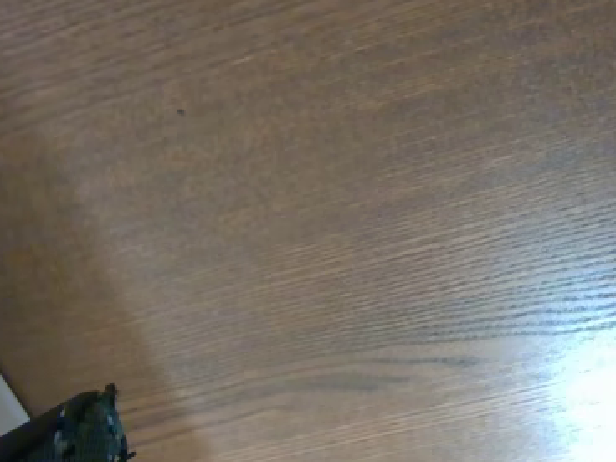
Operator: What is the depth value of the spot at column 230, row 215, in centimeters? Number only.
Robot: 25.8
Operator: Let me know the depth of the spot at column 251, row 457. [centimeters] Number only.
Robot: 30.0
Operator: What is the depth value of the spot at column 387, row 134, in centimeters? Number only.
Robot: 23.6
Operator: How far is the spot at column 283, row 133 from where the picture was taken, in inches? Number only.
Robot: 9.5
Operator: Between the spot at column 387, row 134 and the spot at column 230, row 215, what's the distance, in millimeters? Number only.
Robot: 82
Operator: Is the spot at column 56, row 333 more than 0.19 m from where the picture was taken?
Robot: yep
